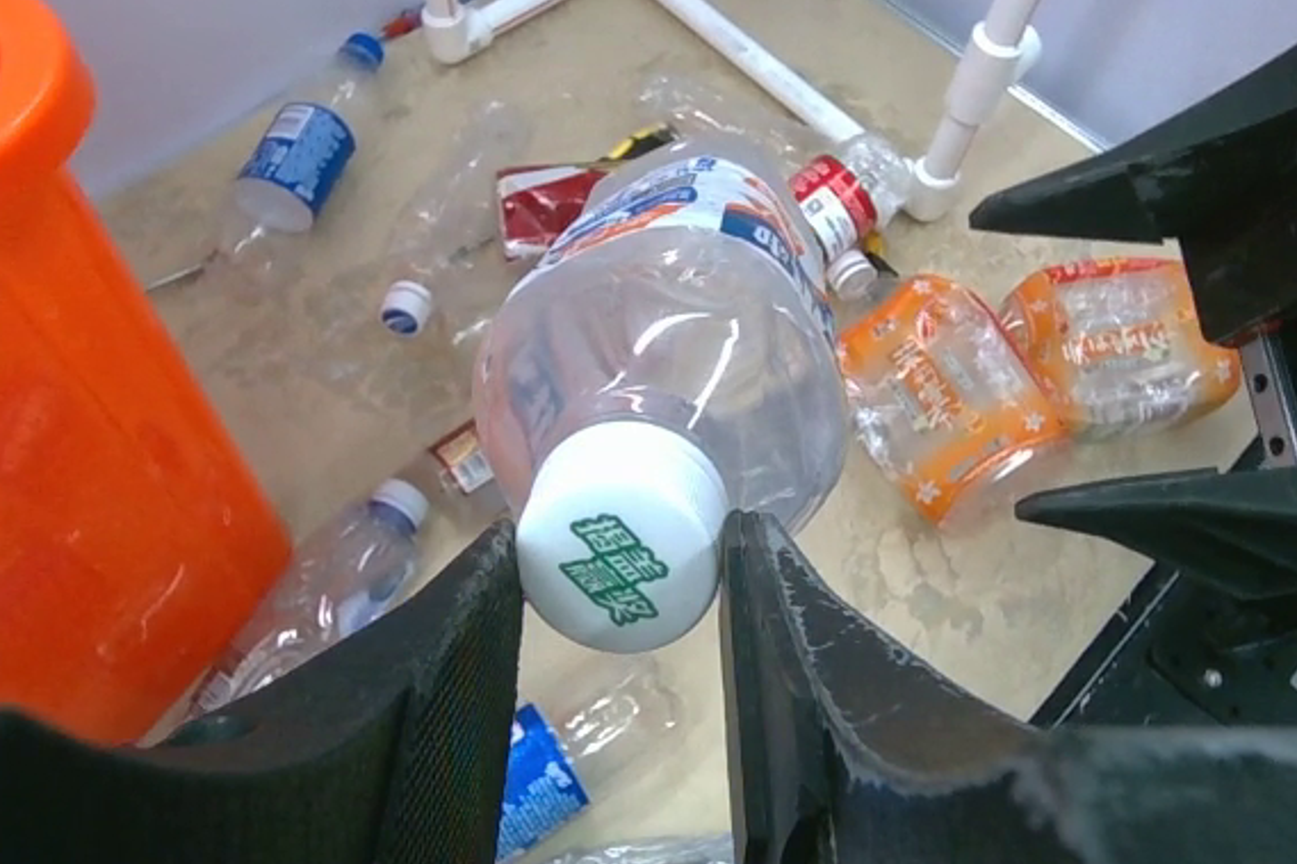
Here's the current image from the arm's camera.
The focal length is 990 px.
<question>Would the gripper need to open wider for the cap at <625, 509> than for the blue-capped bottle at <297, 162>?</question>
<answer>No.</answer>
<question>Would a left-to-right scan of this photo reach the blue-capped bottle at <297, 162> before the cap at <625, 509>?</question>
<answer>Yes.</answer>
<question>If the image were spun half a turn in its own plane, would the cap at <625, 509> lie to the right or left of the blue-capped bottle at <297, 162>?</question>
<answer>Left.</answer>
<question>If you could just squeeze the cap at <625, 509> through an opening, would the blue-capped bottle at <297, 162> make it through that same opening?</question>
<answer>No.</answer>
